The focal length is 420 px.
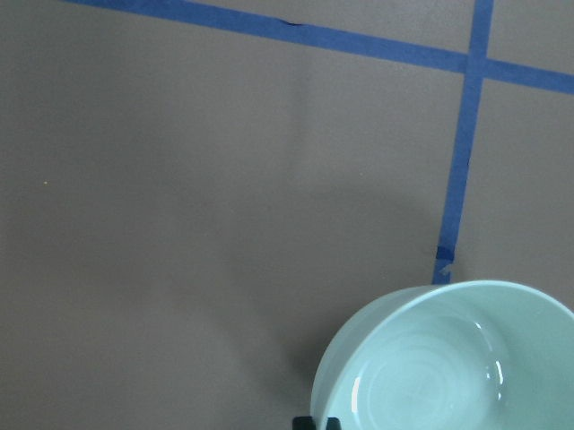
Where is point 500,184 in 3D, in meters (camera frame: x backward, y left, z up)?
(-0.214, -0.110, 0.017)

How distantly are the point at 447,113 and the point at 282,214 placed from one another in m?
0.098

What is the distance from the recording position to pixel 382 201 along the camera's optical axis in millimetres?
209

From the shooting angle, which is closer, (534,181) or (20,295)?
(20,295)

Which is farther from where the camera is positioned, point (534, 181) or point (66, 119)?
point (534, 181)

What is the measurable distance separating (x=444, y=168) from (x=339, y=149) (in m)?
0.055

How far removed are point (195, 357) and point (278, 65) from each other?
0.488 feet

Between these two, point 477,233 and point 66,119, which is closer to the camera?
point 66,119

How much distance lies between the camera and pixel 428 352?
202 mm

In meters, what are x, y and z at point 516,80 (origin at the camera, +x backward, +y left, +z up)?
(-0.213, -0.117, 0.070)

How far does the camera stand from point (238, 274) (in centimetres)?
20.5

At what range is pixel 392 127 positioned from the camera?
0.208 m

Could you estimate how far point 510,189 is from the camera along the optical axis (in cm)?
21.5

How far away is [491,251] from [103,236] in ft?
0.637

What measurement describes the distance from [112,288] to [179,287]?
32 millimetres

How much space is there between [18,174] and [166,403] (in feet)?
0.427

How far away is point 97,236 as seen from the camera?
19.7 centimetres

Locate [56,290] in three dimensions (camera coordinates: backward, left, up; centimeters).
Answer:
(-19.7, 10.9, -3.5)

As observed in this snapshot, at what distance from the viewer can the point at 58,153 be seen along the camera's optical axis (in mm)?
193

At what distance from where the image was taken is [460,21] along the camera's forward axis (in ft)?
0.683

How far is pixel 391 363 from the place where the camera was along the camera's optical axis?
201mm
